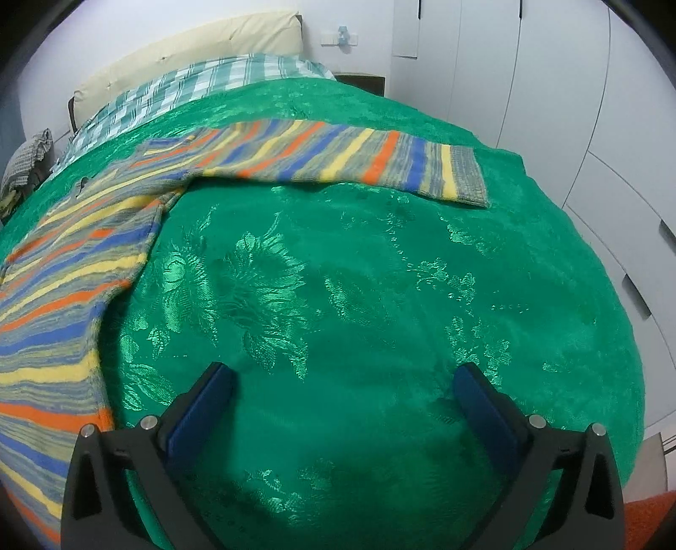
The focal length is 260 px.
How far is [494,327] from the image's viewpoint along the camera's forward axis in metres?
0.104

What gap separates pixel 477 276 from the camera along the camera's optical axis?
0.117m

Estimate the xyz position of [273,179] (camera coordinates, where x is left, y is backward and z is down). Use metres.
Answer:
(0.045, -0.158, -0.074)

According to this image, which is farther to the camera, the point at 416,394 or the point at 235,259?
the point at 235,259

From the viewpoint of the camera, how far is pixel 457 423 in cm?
8.1

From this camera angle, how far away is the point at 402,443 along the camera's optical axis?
0.078 m

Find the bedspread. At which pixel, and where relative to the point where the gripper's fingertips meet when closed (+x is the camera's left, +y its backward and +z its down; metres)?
[380, 296], offset (-0.016, 0.019, -0.034)

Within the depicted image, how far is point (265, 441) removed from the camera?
0.077 metres

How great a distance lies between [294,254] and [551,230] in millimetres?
180

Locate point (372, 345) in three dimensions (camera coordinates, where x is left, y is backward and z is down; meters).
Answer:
(-0.012, -0.099, 0.021)

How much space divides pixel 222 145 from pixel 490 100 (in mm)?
1113

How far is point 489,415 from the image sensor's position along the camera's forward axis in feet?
0.216

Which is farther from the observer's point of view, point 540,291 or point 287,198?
point 287,198

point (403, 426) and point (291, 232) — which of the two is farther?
point (291, 232)

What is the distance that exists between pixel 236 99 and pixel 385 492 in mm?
646

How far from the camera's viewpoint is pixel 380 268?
0.118 metres

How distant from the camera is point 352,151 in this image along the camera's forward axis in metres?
0.179

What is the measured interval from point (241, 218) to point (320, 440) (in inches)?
4.86
